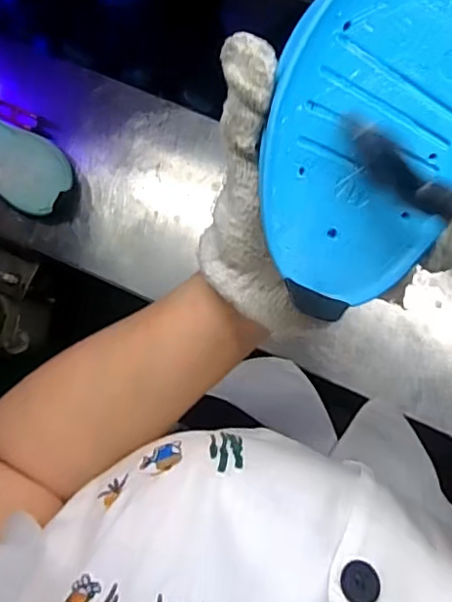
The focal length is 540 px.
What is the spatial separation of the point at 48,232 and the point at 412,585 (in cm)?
56.0

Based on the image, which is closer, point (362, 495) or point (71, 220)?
point (362, 495)

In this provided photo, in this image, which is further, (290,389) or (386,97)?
(290,389)

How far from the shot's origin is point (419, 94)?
9.06 inches

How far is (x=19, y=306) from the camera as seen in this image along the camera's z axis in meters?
0.788

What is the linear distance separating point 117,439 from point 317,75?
0.226 metres

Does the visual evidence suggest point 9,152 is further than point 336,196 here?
Yes

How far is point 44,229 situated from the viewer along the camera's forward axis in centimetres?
68.3

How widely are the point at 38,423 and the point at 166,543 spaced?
0.384 feet

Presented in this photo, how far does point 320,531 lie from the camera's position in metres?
0.271

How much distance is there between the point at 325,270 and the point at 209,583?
0.133m

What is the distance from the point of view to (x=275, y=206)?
0.243 meters

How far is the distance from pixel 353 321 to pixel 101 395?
14.81 inches

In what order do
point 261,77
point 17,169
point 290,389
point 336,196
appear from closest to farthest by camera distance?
point 261,77 < point 336,196 < point 290,389 < point 17,169

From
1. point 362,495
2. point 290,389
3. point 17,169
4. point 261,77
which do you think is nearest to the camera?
point 261,77

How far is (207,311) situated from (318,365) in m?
0.368

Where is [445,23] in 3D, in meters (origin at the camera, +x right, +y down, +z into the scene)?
(0.099, -0.125, 0.215)

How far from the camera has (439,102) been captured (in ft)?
0.757

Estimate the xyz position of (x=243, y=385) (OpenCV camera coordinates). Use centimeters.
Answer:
(1.6, 6.0, 45.7)

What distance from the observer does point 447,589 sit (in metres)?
0.252

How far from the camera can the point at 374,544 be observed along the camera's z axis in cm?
27.0

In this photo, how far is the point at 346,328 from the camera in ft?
2.078

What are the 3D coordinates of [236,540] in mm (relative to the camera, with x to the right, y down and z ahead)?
(7, 96, 256)
